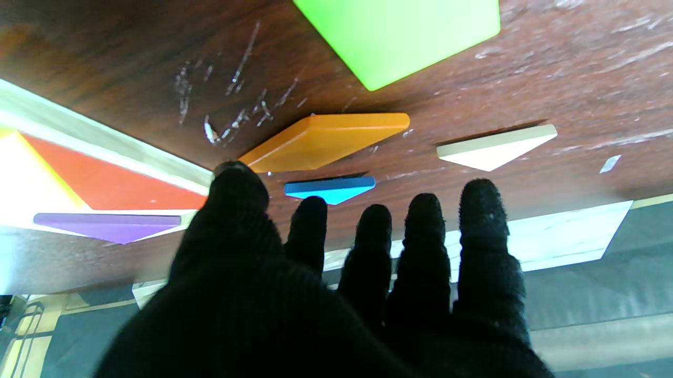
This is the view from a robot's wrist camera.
(1) Given 49 mm, is point (167, 43) nearer the camera than that? Answer yes or no.
Solution: no
(2) Tell me the distance between the camera and point (579, 285). In mm, please.
Solution: Its depth is about 415 mm.
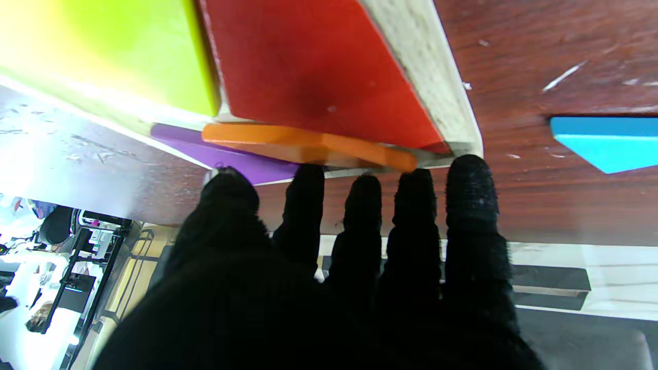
(3) Given 300 mm, is point (317, 208) nearer the camera than that? Answer yes or no.
Solution: yes
(4) Tell me the distance between the camera and point (16, 114). In mm, please.
Solution: Its depth is about 176 mm.
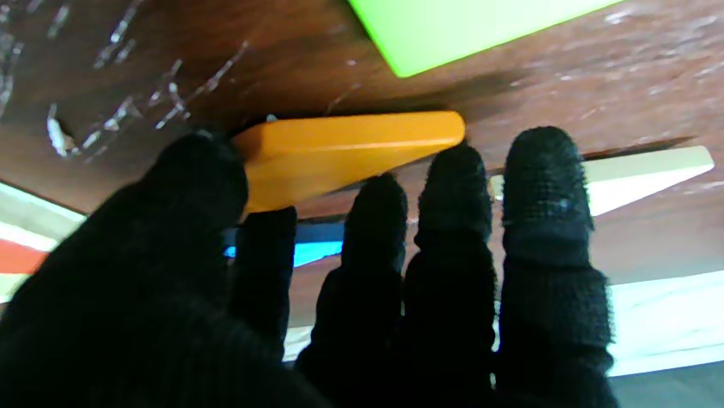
(5) Given 200 mm, is point (259, 181) nearer the camera than that? Answer yes or no.
Solution: yes
(6) Tell me the distance between the camera and point (521, 155). In mm, please.
Solution: Its depth is about 113 mm.
